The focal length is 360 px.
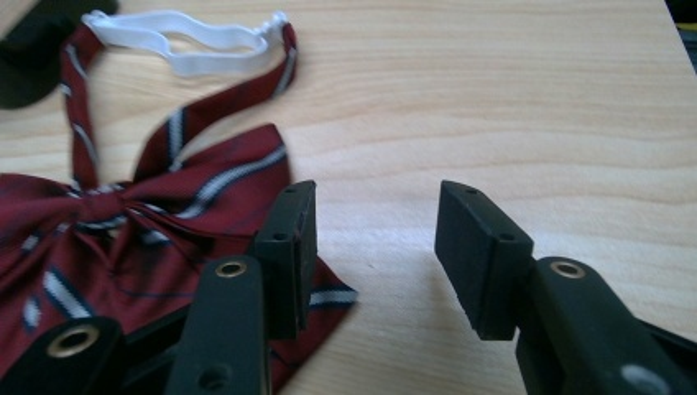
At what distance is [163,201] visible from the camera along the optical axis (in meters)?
0.127

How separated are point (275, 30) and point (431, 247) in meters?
0.128

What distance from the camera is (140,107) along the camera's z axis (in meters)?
0.169

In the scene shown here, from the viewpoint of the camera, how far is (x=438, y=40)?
17.4 cm

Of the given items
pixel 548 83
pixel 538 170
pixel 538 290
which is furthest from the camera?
pixel 548 83

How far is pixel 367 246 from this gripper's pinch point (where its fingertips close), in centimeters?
1.8

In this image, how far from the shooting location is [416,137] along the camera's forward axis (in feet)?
0.483

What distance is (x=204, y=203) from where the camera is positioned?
0.125 metres

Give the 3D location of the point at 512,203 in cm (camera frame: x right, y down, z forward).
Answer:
(6.0, 0.2, 13.0)

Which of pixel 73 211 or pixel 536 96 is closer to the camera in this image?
pixel 73 211

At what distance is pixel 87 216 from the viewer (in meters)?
0.125

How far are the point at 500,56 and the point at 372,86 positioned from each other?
2.42 inches

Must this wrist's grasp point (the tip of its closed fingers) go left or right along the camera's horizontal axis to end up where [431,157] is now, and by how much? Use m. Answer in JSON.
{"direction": "right", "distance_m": 0.024}

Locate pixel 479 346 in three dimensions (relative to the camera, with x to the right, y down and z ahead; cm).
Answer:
(4.0, 4.5, 10.8)

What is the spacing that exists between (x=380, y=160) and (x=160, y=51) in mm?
134

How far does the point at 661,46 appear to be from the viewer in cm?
16.0

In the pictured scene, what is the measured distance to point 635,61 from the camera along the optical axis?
157 mm

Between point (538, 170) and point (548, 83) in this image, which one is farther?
point (548, 83)

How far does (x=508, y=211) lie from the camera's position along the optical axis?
0.421 ft

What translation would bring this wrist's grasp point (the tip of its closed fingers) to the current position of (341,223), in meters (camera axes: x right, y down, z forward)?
(-0.011, 0.003, 0.019)

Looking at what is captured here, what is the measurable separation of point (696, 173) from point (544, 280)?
11.4 centimetres

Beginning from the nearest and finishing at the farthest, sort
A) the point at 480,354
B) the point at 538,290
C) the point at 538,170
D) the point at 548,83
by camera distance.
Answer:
the point at 538,290, the point at 480,354, the point at 538,170, the point at 548,83

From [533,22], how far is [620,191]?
97 millimetres

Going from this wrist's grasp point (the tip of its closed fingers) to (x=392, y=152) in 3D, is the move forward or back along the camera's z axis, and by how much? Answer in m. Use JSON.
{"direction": "forward", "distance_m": 0.032}

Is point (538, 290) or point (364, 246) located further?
point (364, 246)

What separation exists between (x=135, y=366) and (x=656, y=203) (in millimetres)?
161

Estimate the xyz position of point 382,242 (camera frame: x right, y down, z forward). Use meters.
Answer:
(0.012, 0.016, 0.127)
